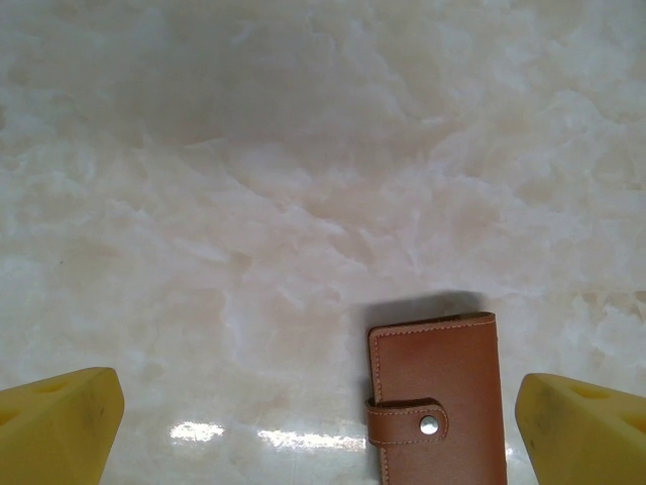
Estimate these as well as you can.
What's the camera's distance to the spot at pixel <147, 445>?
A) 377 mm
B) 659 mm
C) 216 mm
C)

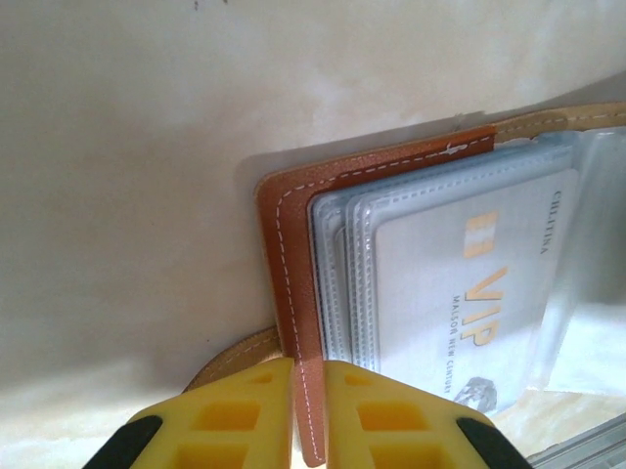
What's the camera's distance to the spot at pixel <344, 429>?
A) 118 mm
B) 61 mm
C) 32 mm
B)

